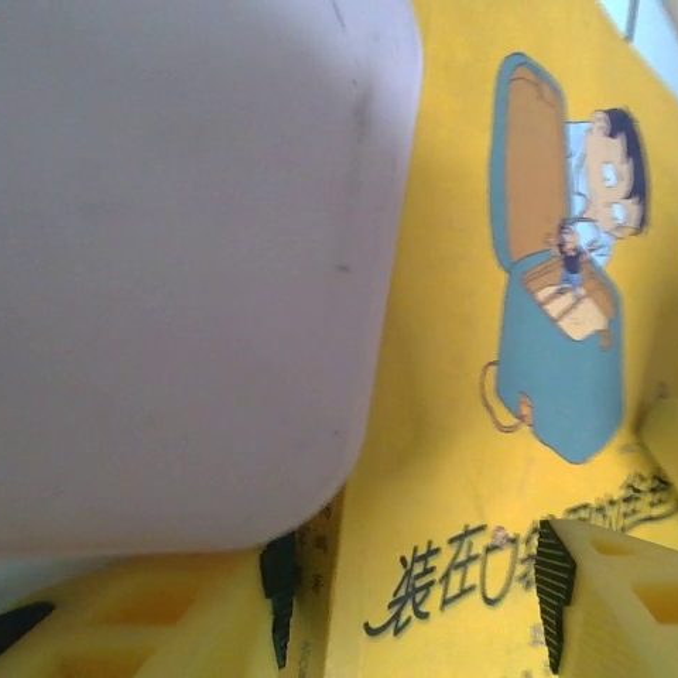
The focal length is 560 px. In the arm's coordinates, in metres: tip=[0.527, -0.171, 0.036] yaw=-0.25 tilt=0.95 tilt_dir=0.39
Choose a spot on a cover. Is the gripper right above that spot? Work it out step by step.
Cover: pixel (456, 353)
Going straight down, the gripper lands at: (377, 533)
Gap right in the picture ≈ 0.019 m
Gap up in the picture ≈ 0.033 m
Picture right, in the arm's axes = (cos(yaw), sin(yaw)) = (cos(-0.25), sin(-0.25)) = (0.969, -0.247)
Picture up, in the arm's axes = (-sin(yaw), cos(yaw)) = (0.247, 0.969)
Move = gap right × picture right + gap up × picture up = 0.019 × (0.969, -0.247) + 0.033 × (0.247, 0.969) = (0.027, 0.027) m
New position = tip + move = (0.527, -0.171) + (0.027, 0.027) = (0.554, -0.144) m
Distance to move = √(0.027² + 0.027²) = 0.038 m
Lined up (within 0.02 m)? 0.038 ≥ 0.02, so no
